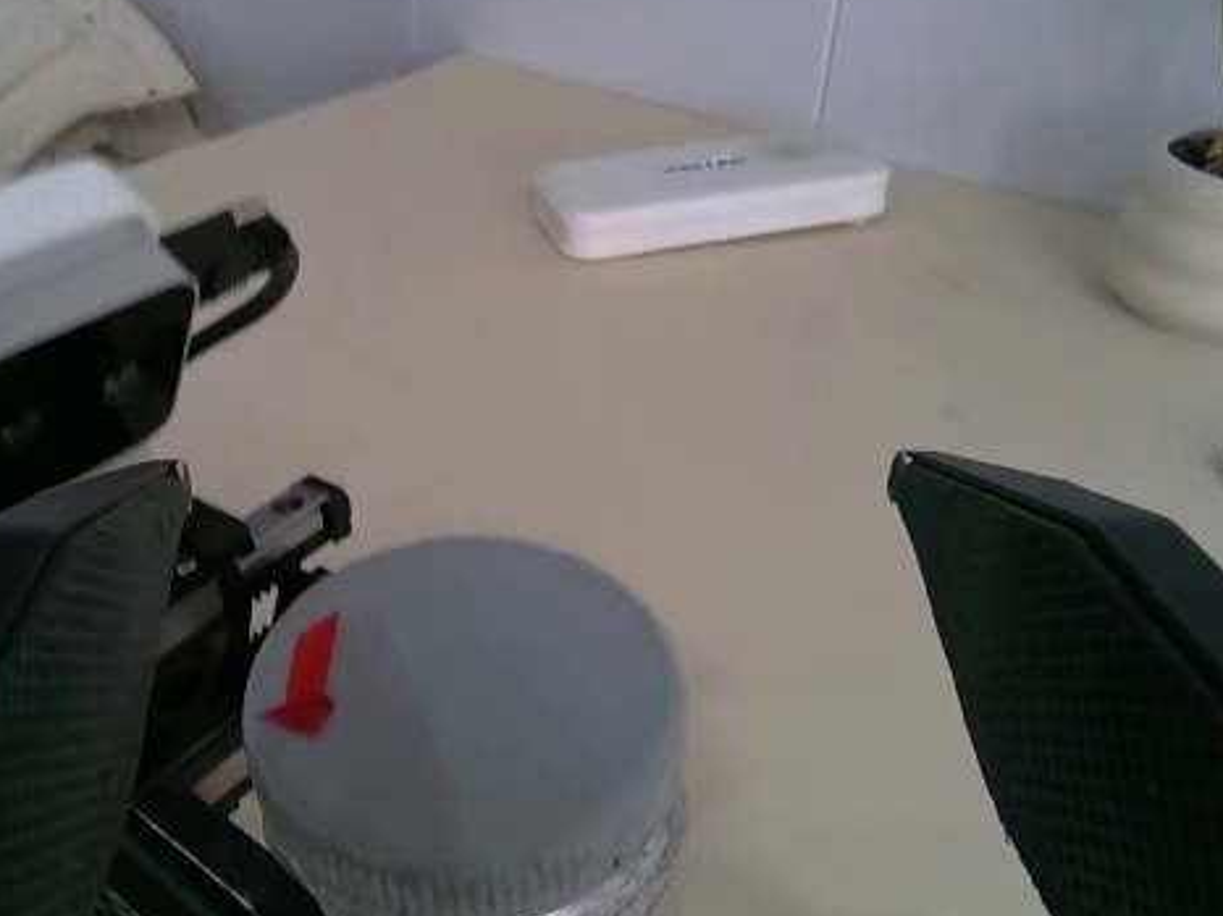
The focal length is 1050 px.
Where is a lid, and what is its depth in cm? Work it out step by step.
Pixel: (484, 757)
Endpoints: (245, 730), (681, 730)
Span in pixels = 681 - 245 = 436 px
True span ≈ 6.0 cm
Depth = focal length · true span / span in pixels = 1050 · 6.0 / 436 = 14.4 cm
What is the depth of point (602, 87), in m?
0.828
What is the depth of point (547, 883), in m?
0.128
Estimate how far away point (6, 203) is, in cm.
14.3
